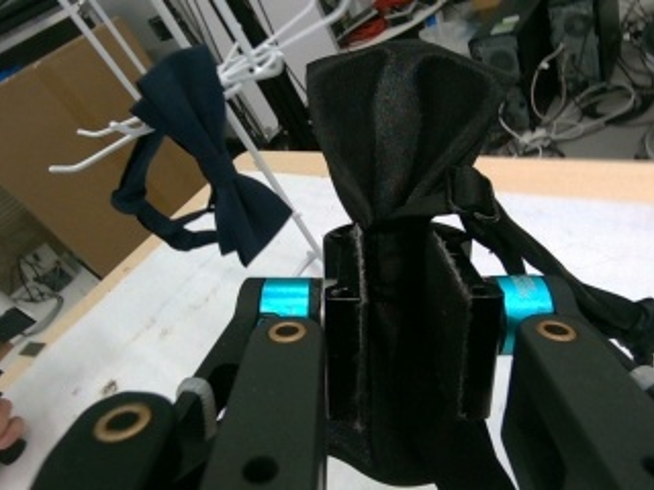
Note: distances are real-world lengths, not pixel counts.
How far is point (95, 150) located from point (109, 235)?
36.9cm

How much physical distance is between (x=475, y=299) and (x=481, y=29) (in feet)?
5.29

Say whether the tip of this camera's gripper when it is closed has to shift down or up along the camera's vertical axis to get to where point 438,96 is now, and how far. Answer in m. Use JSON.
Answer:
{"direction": "up", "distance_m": 0.041}

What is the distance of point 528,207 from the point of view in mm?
363

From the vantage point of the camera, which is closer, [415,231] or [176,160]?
[415,231]

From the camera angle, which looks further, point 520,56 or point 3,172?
point 3,172

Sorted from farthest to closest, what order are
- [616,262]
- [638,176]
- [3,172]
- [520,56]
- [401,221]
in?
[3,172] > [520,56] > [638,176] > [616,262] > [401,221]

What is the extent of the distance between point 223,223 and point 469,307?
0.20 meters

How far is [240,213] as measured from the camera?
0.26m

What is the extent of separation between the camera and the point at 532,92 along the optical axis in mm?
1457

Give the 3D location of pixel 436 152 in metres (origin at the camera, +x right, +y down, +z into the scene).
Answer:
(0.025, -0.021, 0.099)

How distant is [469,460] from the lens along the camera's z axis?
0.284 feet

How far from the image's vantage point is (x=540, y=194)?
36.7cm

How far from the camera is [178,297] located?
1.706 ft

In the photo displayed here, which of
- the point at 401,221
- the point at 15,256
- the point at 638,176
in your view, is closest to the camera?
the point at 401,221

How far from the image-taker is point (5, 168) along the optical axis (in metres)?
1.68

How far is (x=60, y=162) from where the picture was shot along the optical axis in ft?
5.88

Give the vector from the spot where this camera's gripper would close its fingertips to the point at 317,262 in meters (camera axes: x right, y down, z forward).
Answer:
(-0.023, 0.009, 0.334)

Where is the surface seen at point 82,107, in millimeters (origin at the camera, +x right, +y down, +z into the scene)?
(-967, -548, 1794)

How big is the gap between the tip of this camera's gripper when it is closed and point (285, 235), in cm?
40.5

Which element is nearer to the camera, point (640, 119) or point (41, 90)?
point (640, 119)

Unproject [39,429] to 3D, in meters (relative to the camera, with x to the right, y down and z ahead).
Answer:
(-0.289, 0.187, 0.457)

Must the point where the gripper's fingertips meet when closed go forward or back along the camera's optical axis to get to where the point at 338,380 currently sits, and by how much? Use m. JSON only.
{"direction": "back", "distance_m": 0.029}

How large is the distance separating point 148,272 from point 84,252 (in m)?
1.55

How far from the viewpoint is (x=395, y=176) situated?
9.9cm

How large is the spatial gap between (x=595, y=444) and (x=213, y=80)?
23.1 cm

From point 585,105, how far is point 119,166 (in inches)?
72.32
